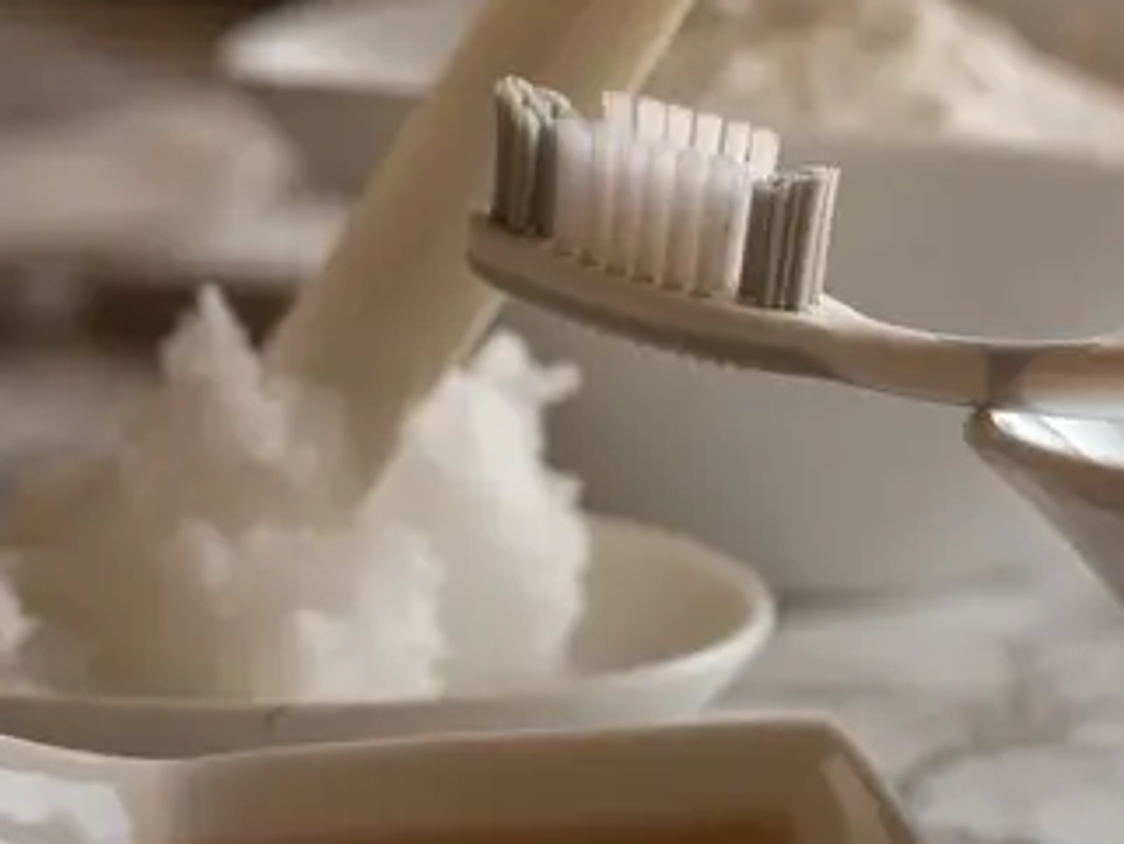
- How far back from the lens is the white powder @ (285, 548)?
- about 18.8 inches
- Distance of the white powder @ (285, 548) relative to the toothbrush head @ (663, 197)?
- about 2.7 inches
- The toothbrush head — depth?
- about 16.8 inches
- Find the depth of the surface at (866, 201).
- about 20.2 inches
